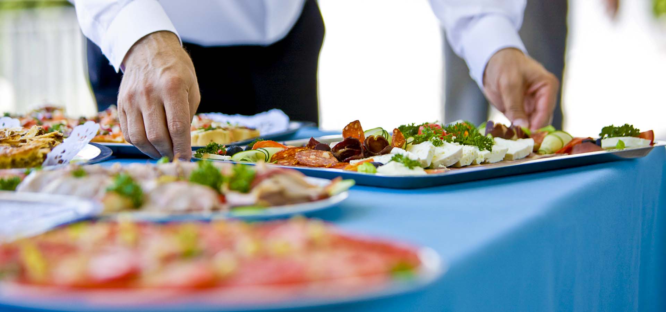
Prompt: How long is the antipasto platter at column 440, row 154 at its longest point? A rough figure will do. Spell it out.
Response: twenty-two inches

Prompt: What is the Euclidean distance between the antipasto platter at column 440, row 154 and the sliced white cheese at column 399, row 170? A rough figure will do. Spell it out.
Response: four inches

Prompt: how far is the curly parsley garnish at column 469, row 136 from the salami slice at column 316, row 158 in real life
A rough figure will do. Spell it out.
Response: eight inches

